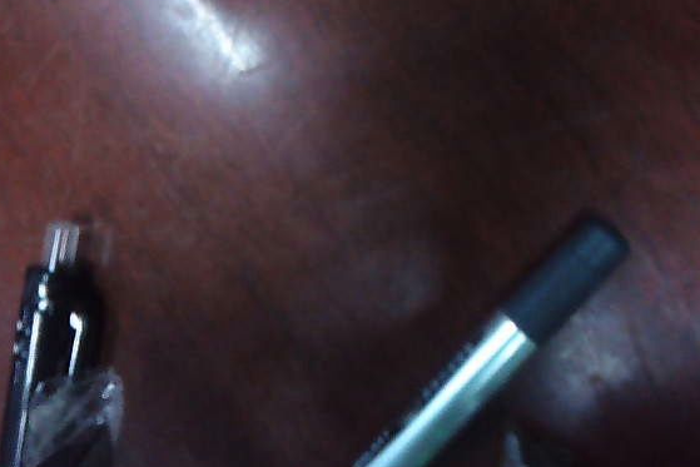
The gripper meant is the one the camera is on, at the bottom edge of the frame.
Counting only the direction the gripper points, the banded pen at (475, 383) is ahead of the jaw tips by 0.6 centimetres.
The off-center distance of the banded pen at (475, 383) from the gripper centerline is 2.8 centimetres right.
The up/down move of the end effector in its own frame that lines it up with the banded pen at (475, 383) is 0.9 centimetres up.
